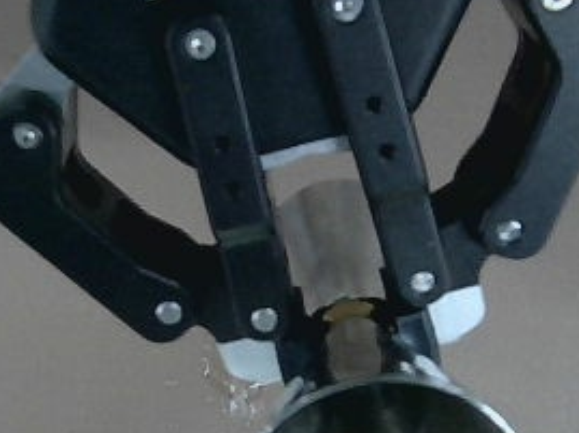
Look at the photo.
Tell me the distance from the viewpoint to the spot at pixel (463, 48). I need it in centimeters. It's roughly 37 centimeters from the lens.
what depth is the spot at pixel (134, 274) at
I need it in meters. The spot at pixel (134, 274) sits about 0.19 meters away.
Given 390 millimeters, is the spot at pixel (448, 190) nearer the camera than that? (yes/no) yes
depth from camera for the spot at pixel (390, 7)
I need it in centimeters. About 17 centimeters from the camera.
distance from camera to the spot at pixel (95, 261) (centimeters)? Looks like 19 centimeters.
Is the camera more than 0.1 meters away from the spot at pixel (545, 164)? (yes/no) yes
